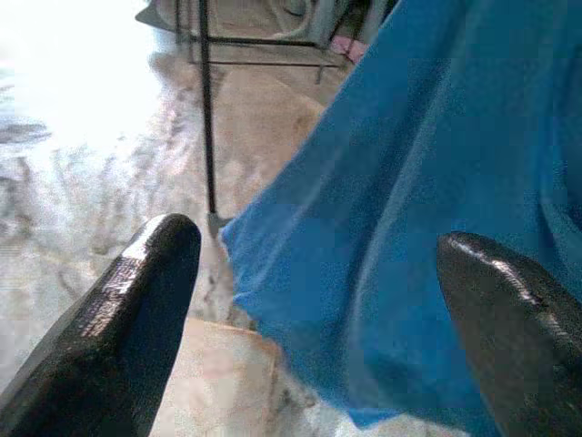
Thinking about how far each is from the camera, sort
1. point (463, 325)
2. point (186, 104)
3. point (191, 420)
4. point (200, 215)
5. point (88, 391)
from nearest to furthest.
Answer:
point (88, 391) < point (463, 325) < point (191, 420) < point (200, 215) < point (186, 104)

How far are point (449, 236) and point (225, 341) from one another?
0.675 m

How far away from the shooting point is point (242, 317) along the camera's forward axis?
0.740 metres

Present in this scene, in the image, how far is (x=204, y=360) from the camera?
67.9 centimetres

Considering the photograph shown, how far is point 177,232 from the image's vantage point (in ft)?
0.289

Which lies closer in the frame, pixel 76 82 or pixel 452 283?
pixel 452 283

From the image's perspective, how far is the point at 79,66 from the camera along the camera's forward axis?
105.7cm

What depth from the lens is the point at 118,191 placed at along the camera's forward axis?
84.9 cm

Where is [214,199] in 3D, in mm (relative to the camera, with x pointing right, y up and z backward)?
(-164, 40, -776)

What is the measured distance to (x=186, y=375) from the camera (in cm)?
65.6

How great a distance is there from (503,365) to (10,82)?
1264 mm

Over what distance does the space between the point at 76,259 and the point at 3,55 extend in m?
0.719

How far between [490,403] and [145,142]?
99.8 centimetres

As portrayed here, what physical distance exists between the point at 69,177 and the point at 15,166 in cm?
12.1

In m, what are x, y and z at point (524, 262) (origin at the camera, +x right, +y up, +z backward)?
(0.049, -0.009, -0.075)

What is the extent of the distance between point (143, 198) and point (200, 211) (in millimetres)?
136

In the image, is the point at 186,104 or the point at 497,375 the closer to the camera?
the point at 497,375

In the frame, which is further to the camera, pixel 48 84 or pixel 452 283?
pixel 48 84

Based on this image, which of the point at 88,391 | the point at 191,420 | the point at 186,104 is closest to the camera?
the point at 88,391

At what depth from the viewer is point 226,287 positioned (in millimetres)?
769

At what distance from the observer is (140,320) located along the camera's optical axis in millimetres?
63

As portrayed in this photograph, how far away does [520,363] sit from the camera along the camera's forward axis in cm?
6.5

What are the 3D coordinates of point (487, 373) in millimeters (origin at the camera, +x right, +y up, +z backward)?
(41, -32, -75)
